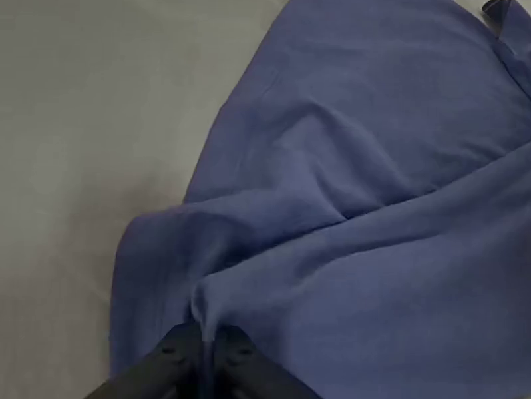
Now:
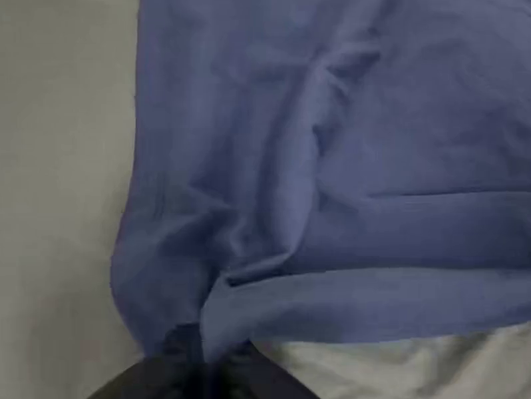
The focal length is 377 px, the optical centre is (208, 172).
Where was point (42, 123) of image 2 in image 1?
[83, 157]
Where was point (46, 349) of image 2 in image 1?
out of view
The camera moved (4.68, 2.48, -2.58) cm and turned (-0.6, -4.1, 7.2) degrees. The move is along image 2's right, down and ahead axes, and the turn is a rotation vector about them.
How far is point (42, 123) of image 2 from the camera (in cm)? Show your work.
Same point in image 1: (83, 157)
Lens distortion: too large to triangulate
Depth ≈ 19.5 cm
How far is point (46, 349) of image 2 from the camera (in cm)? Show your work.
Same point in image 1: out of view, so can't triangulate
Depth ≈ 13.3 cm
